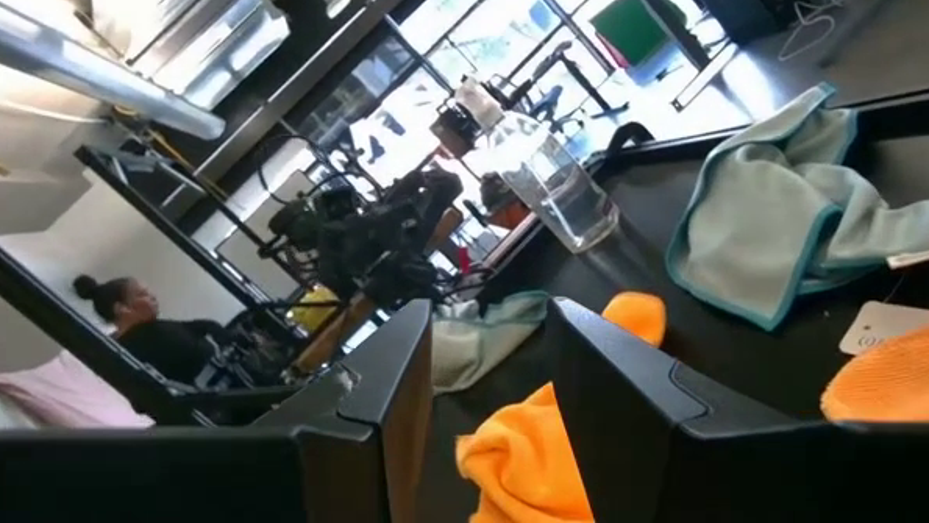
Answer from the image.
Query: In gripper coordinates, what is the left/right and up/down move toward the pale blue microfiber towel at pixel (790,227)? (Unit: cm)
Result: 21.7 cm to the right; 5.6 cm down
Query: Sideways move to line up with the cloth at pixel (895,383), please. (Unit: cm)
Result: 19.0 cm to the right
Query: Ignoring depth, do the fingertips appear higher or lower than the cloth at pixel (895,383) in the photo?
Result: higher
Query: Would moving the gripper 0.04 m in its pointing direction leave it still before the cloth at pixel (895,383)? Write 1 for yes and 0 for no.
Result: 1
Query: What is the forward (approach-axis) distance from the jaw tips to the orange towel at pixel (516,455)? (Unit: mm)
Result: 166 mm
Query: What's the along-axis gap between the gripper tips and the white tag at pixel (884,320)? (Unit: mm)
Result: 145 mm
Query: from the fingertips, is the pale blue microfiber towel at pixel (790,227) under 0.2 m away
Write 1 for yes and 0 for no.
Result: 0
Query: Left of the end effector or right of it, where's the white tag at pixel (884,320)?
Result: right
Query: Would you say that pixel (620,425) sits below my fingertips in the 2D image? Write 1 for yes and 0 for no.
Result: 1
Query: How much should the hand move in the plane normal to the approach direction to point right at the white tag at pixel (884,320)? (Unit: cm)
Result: 22.3 cm to the right; 8.1 cm down
